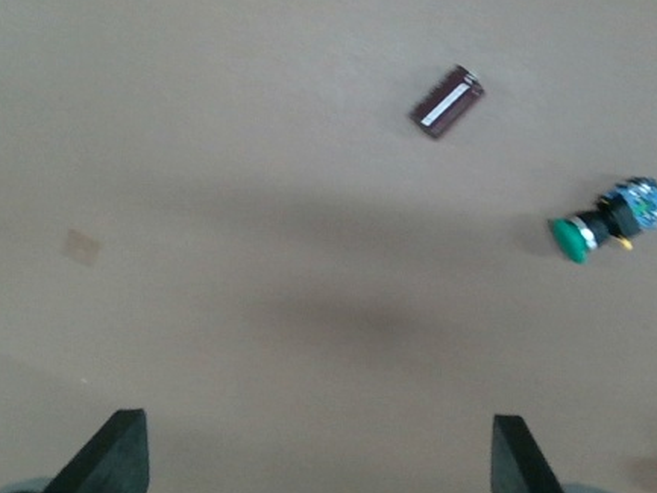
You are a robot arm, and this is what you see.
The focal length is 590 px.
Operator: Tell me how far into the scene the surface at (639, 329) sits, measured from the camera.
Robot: approximately 45.9cm
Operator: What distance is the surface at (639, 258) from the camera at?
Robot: approximately 44.8cm
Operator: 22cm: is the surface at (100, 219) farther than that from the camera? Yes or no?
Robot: yes
